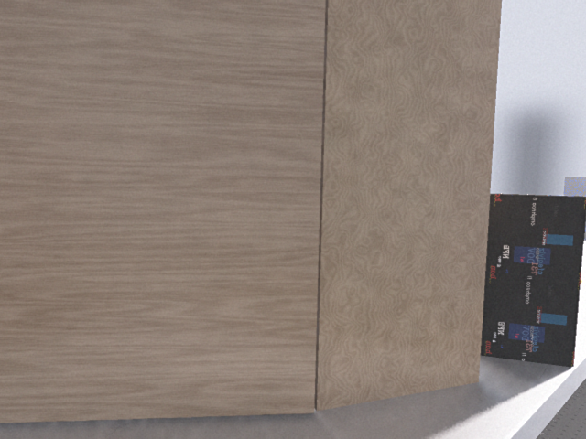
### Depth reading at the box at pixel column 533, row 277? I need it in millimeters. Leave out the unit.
436

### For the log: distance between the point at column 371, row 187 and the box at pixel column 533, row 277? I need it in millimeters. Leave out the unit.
222

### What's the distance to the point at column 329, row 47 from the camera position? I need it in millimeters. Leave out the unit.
318

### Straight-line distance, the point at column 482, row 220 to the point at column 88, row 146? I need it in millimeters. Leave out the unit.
322

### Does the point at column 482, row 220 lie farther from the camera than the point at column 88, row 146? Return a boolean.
True

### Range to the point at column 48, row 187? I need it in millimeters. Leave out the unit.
303

